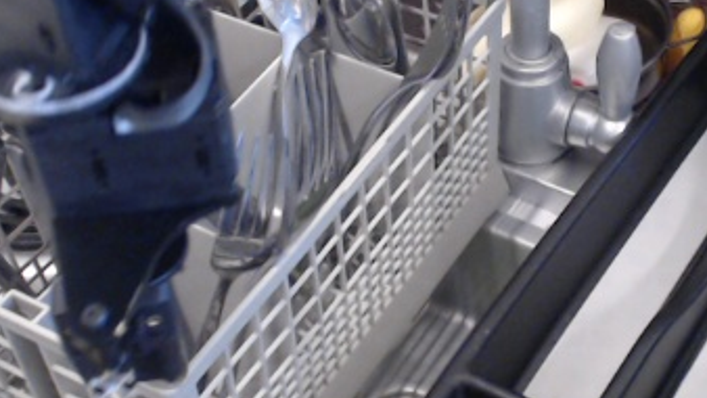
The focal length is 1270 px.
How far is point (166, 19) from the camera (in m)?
0.302
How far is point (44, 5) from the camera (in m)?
0.267
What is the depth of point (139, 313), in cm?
32.1
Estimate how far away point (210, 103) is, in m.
0.298
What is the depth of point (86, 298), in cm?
30.2
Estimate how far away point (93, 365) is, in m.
0.311
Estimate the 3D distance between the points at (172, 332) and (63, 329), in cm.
2.7
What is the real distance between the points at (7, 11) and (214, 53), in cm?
4.7
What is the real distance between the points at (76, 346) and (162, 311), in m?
0.025
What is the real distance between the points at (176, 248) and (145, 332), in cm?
6.2
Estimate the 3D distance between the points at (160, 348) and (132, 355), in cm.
1.6
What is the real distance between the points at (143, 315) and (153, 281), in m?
0.009
